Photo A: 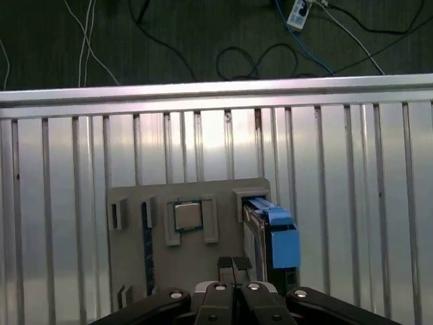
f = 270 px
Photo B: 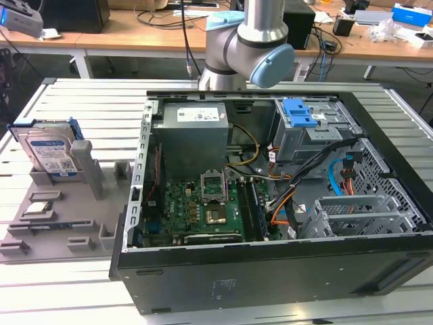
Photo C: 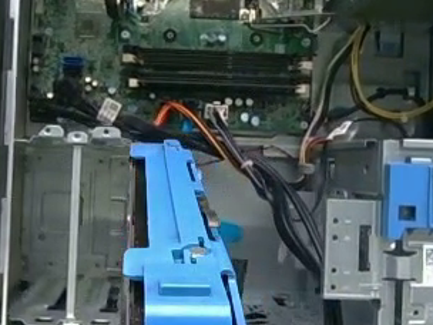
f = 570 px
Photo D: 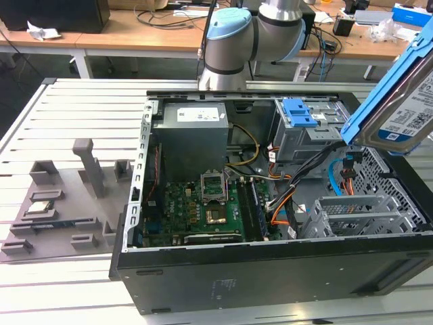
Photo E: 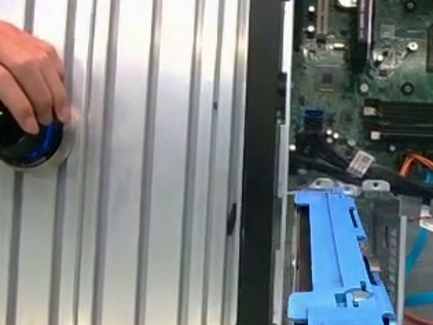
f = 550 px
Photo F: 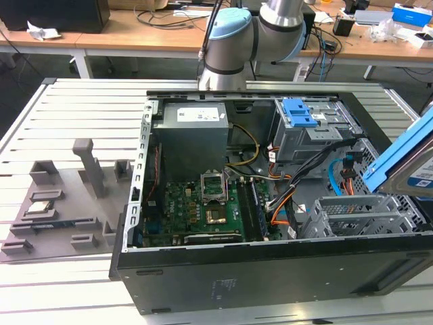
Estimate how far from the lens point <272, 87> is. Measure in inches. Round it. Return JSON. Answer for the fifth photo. {"answer_in": 13}
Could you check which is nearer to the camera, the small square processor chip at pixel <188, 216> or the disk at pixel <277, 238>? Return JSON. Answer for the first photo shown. {"answer": "disk"}
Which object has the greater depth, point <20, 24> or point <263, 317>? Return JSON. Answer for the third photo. {"answer": "point <263, 317>"}
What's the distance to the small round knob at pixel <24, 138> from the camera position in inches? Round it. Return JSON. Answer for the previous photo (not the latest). {"answer_in": 19}
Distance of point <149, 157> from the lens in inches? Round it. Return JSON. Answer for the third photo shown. {"answer_in": 8}
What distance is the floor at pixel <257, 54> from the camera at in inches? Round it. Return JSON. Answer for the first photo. {"answer_in": 48}
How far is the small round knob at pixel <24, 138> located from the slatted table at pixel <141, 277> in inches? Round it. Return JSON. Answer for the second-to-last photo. {"answer_in": 6}
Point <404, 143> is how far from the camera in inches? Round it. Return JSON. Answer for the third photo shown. {"answer_in": 14}
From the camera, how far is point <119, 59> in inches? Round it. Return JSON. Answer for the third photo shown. {"answer_in": 19}
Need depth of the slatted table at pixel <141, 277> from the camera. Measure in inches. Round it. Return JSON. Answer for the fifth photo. {"answer_in": 20}
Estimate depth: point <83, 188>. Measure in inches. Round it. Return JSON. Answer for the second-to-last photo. {"answer_in": 21}
